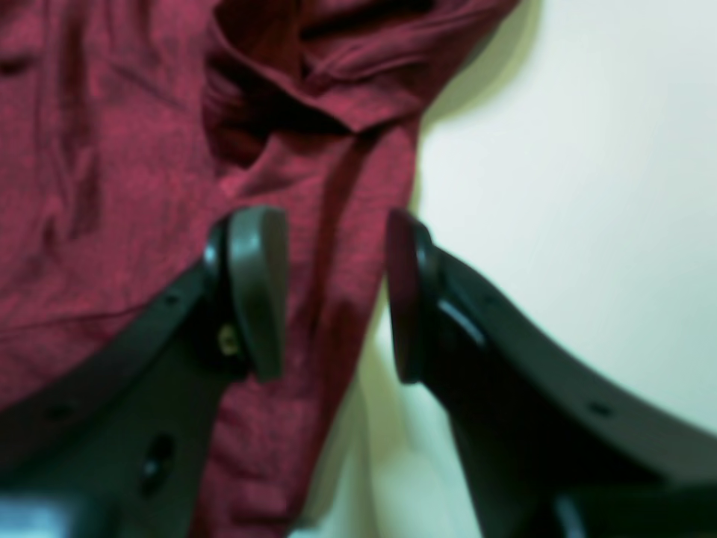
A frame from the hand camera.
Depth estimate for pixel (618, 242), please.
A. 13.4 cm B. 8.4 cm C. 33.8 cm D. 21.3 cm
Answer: A
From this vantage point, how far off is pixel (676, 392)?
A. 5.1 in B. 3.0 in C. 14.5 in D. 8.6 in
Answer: A
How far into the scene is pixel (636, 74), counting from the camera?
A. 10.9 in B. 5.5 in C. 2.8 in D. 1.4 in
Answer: B
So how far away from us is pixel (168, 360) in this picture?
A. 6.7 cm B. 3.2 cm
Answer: A
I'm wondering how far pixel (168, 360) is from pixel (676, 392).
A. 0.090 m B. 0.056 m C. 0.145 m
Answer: C
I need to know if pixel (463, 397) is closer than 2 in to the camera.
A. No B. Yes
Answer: A
